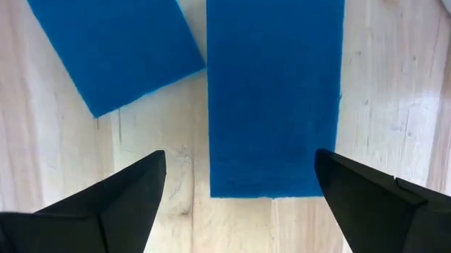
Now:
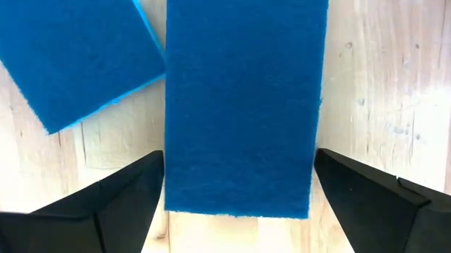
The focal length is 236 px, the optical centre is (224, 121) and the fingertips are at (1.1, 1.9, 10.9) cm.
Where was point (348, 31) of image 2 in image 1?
[359, 41]
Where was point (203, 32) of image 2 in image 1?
[240, 40]
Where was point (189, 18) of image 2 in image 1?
[229, 27]
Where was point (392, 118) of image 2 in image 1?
[390, 117]
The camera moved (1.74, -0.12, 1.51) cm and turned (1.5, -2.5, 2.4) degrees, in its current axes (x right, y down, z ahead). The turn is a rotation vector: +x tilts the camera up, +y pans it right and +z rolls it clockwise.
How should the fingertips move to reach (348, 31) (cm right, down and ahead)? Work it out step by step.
In image 1: (359, 41)
Lens distortion: small
Without the rotation = (359, 41) rotated by (-1.5, 2.5, -2.4) degrees = (368, 40)
Disparity in x = 368 - 348 = 20 px
Pixels from centre = 368 - 224 = 144 px
Depth = (focal length · move right - pixels from centre · move ahead) / disparity = (236 · 1.74 - 144 · 1.51) / 20 = (410.64 - 217.44) / 20 = 193.2 / 20 = 9.7 cm
Right of the camera = (x - centre x) · depth / focal length = (348 - 224) · 9.7 / 236 = 5.1 cm
Down from the camera = (y - centre y) · depth / focal length = (31 - 121) · 9.7 / 236 = -3.7 cm
From the fingertips = (right, down, depth) - fingertips = (5.1, -3.7, 9.7) - (1.1, 1.9, 10.9) = (4.0, -5.6, -1.2) cm
Between the fingers? no
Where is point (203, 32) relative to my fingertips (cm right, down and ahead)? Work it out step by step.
In image 1: (240, 40)
Lens distortion: small
Without the rotation = (240, 40) rotated by (-1.5, 2.5, -2.4) degrees = (247, 46)
Disparity in x = 247 - 203 = 44 px
Pixels from centre = 247 - 224 = 23 px
Depth = (focal length · move right - pixels from centre · move ahead) / disparity = (236 · 1.74 - 23 · 1.51) / 44 = (410.64 - 34.73) / 44 = 375.91 / 44 = 8.5 cm
Right of the camera = (x - centre x) · depth / focal length = (203 - 224) · 8.5 / 236 = -0.8 cm
Down from the camera = (y - centre y) · depth / focal length = (32 - 121) · 8.5 / 236 = -3.2 cm
From the fingertips = (right, down, depth) - fingertips = (-0.8, -3.2, 8.5) - (1.1, 1.9, 10.9) = (-1.9, -5.1, -2.4) cm
Between the fingers? no
